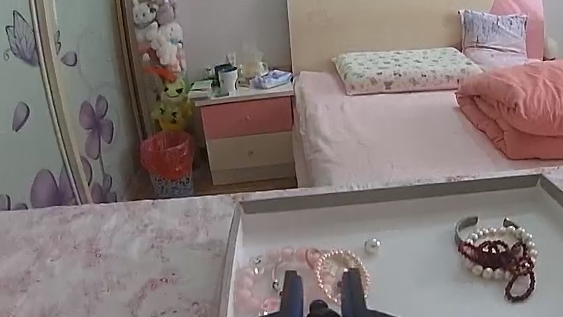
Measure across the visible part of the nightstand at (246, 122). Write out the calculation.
Actual size ≈ 46.4 cm
Opposite edges: (243, 88), (253, 180)
Size in the image = √((253 − 243)² + (180 − 88)²) = 93 px
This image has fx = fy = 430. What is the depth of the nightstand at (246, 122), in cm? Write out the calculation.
Depth = focal length × actual size / size in the image = 430 × 46.4 / 93 = 214.5 cm
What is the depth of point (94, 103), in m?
1.68
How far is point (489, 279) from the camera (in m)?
0.33
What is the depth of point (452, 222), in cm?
41.3
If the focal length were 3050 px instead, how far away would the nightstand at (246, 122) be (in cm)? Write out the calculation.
Depth = focal length × actual size / size in the image = 3050 × 46.4 / 93 = 1521.7 cm
